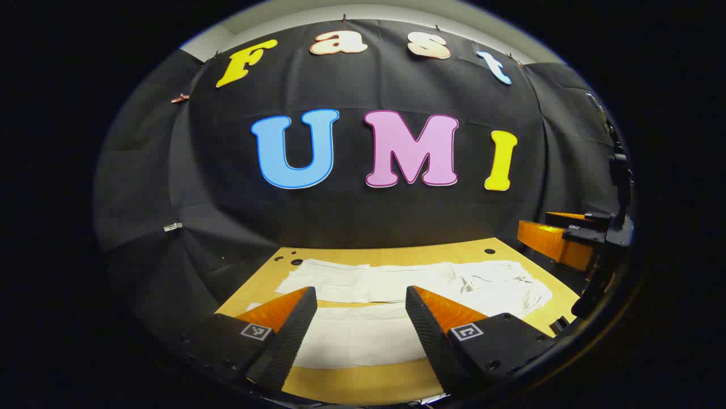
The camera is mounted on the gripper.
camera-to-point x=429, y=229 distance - 744 millimeters
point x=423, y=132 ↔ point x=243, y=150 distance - 709 millimeters
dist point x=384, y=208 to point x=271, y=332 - 654 millimeters
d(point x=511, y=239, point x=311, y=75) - 1298 millimeters
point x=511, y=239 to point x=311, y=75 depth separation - 242 millimeters
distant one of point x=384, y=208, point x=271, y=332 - point x=384, y=208
